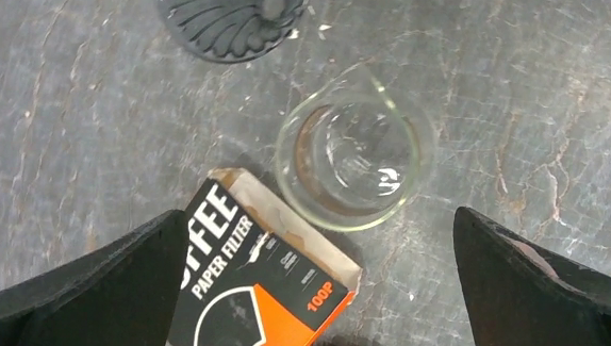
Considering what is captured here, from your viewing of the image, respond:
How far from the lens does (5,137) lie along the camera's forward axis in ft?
1.511

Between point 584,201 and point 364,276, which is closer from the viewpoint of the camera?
point 584,201

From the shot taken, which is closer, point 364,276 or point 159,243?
point 159,243

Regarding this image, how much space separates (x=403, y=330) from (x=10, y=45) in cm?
44.7

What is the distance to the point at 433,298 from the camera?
356mm

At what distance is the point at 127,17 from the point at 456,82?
0.944 ft

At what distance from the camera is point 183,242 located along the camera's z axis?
0.147 m

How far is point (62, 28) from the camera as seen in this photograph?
16.88 inches

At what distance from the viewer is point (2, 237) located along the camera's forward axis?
474 millimetres

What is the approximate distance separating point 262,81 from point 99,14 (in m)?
0.169

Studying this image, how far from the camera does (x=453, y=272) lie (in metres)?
0.350

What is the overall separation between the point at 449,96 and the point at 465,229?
0.225 metres

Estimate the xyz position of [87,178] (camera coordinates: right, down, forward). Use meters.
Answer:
(-0.203, 0.005, 0.437)

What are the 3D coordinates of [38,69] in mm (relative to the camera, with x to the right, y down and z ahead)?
(-252, -98, 441)

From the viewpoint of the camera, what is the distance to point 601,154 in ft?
1.022

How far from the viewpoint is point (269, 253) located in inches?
12.94

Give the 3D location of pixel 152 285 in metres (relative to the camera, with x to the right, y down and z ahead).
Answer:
(-0.039, 0.029, 0.120)

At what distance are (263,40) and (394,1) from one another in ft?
0.356

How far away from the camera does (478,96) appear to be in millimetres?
331

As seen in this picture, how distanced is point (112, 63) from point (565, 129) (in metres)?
0.378

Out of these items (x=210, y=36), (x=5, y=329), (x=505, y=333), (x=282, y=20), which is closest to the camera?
(x=5, y=329)

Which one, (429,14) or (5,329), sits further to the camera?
(429,14)

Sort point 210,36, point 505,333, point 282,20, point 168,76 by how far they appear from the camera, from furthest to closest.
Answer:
point 168,76 > point 282,20 > point 210,36 > point 505,333
